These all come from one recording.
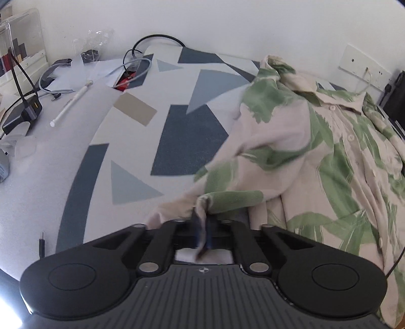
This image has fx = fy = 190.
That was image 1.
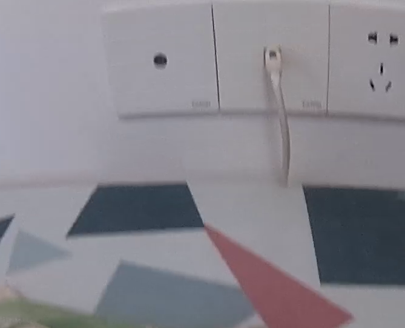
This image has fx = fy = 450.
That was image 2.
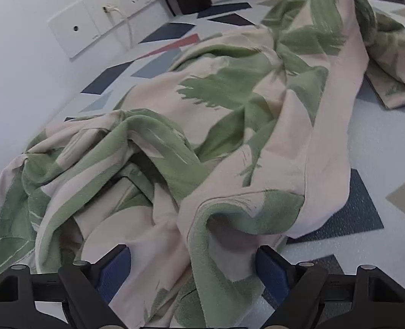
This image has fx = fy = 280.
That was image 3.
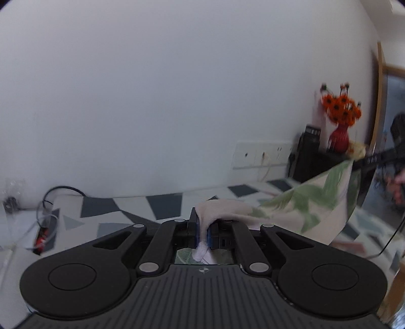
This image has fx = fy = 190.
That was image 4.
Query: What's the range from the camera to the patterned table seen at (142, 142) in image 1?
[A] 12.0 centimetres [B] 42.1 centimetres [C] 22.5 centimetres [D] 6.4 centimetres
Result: [C]
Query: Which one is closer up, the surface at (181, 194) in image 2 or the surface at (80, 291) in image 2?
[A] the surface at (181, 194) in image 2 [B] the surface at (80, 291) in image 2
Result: [B]
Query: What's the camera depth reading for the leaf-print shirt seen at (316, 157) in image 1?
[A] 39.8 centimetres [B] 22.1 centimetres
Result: [B]
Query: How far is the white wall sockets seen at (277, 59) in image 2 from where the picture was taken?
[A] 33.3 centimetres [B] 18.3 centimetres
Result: [A]
